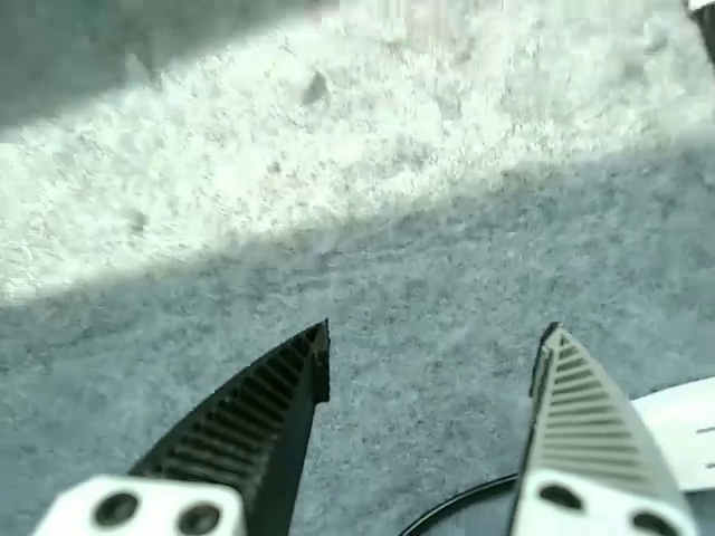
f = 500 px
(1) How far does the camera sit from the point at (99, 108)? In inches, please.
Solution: 7.7 in
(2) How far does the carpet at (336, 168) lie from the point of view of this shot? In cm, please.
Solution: 18.5 cm
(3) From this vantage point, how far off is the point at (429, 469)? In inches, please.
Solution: 7.6 in
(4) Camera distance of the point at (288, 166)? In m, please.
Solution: 0.187 m
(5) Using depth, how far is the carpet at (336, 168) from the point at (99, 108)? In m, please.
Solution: 0.095 m
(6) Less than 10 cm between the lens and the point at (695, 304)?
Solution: no
